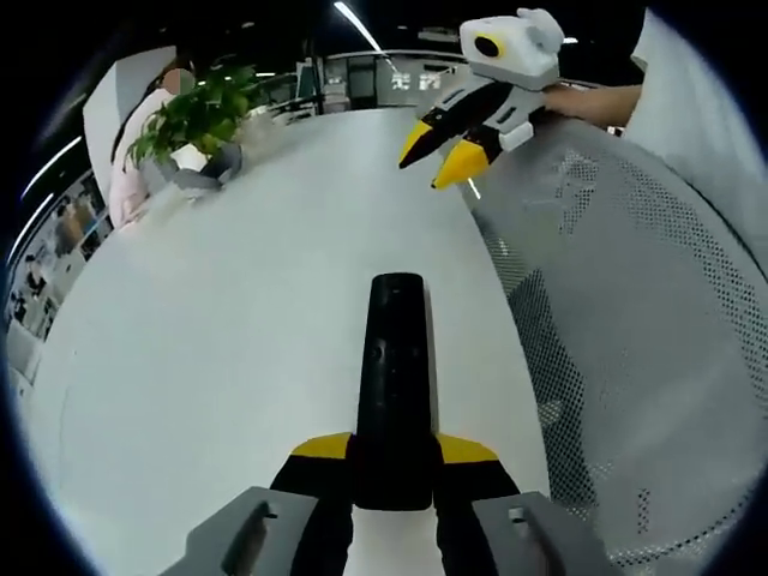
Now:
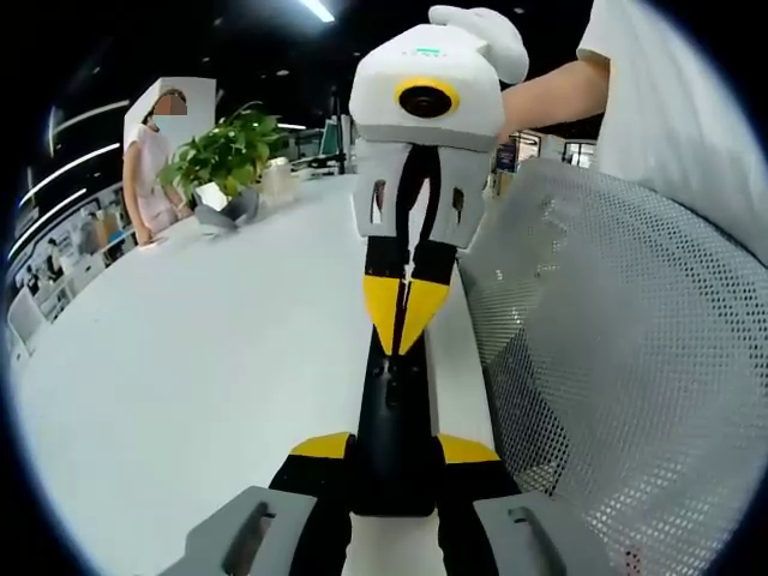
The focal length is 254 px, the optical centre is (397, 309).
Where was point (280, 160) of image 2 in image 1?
[260, 108]
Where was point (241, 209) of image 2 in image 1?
[224, 165]
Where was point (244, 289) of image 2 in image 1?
[247, 252]
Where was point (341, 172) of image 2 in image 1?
[319, 112]
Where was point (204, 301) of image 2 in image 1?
[205, 273]
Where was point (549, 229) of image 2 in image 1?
[571, 186]
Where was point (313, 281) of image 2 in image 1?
[323, 233]
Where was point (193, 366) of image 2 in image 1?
[213, 351]
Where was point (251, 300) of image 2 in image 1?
[258, 263]
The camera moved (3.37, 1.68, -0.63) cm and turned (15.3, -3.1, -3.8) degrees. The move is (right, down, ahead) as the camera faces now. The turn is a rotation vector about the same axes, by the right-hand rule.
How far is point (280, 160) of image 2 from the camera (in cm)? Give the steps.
In image 1: (260, 108)
Lens distortion: too large to triangulate
Estimated depth ≈ 52.2 cm
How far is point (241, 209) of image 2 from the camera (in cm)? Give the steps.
In image 1: (224, 165)
Lens distortion: too large to triangulate
Estimated depth ≈ 50.3 cm
